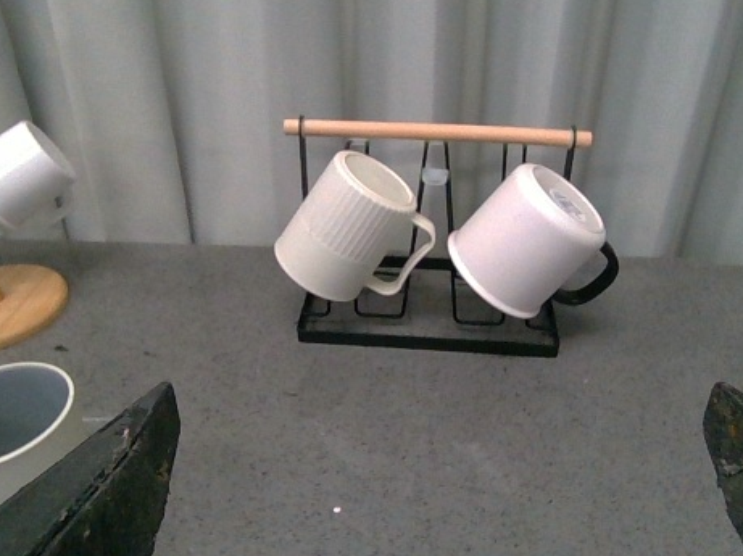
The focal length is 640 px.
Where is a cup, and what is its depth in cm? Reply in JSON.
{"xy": [360, 207], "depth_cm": 47.6}
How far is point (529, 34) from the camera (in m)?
0.601
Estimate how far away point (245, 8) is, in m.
0.574
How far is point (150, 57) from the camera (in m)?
0.603
